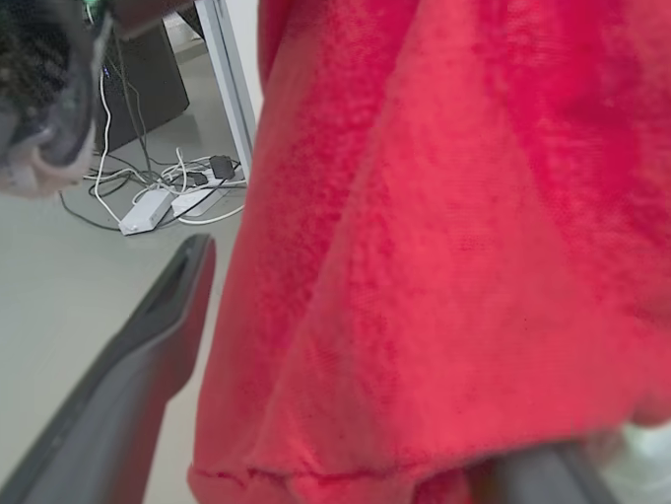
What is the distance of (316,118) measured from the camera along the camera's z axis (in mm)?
79

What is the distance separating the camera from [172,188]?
133.3cm

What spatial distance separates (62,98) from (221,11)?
29.29 inches

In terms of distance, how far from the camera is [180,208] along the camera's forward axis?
1.256 meters

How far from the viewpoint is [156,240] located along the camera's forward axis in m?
1.170

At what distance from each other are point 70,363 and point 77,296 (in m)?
0.220

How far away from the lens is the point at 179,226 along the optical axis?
3.929 feet

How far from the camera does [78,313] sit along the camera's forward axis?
0.965m

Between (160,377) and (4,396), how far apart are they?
92.5cm

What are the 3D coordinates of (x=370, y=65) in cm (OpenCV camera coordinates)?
(0.6, -3.0, 7.6)

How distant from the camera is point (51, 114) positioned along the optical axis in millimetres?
70

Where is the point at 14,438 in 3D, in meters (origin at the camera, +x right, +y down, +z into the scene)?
(-0.488, 0.284, 0.717)

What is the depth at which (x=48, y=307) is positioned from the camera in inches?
39.44

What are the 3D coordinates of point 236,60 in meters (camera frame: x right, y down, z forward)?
(-0.158, -0.306, 0.751)

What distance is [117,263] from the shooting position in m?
1.101
